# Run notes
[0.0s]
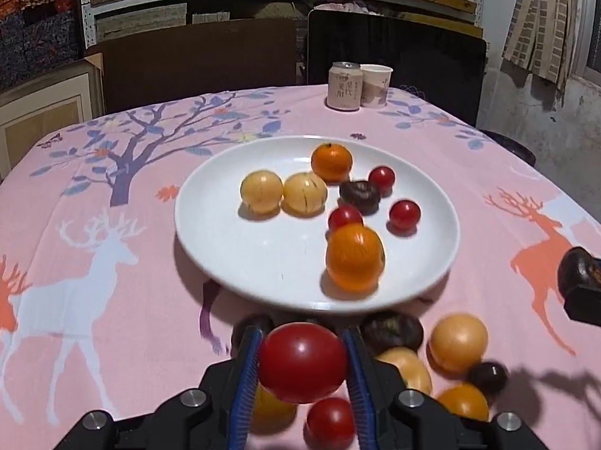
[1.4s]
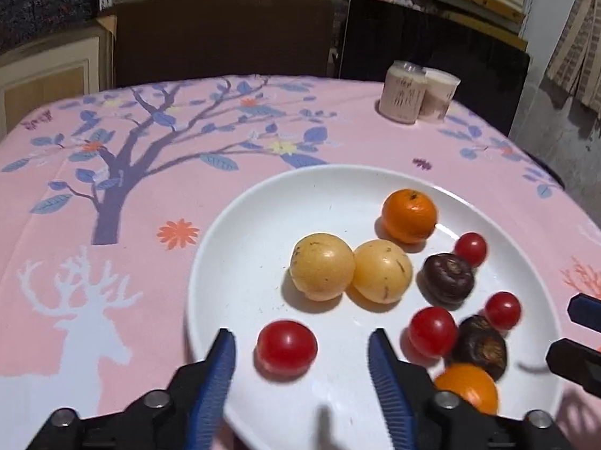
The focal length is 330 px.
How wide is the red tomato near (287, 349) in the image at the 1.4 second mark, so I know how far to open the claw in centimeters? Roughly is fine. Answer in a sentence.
In reality, the red tomato near (287, 349) in the image at the 1.4 second mark is 3 centimeters wide.
